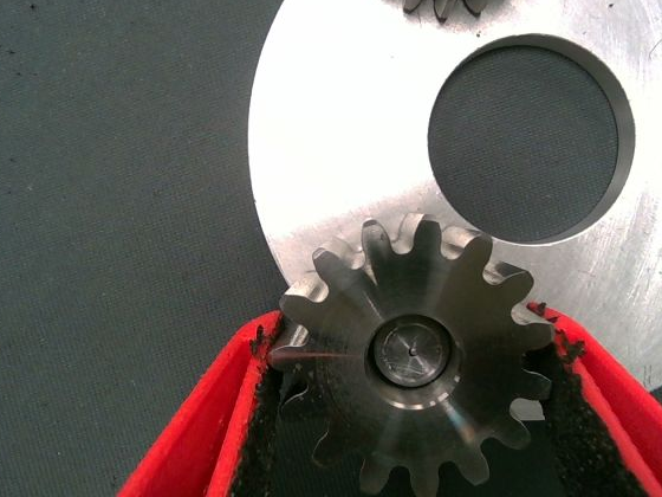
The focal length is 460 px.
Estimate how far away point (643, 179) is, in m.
0.11
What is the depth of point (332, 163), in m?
0.11
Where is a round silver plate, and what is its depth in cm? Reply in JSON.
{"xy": [637, 5], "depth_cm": 11.0}
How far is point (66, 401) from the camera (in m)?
0.12
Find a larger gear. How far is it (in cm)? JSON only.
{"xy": [409, 337], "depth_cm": 7.9}
